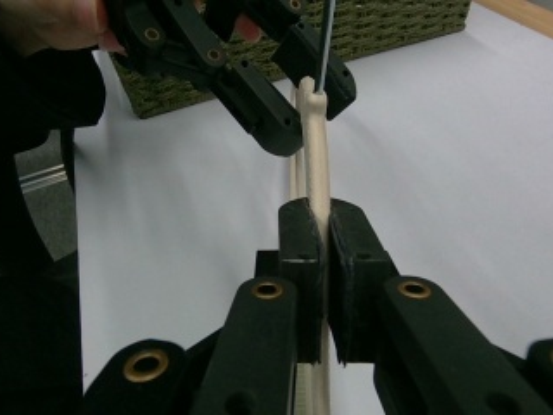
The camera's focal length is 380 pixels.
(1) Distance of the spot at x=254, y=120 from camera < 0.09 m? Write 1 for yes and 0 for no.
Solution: 0
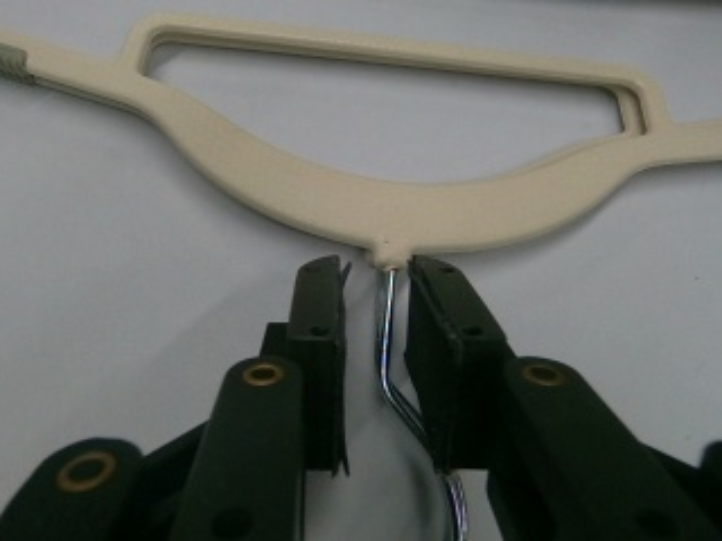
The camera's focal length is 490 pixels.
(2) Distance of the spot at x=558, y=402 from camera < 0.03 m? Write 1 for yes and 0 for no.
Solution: 0
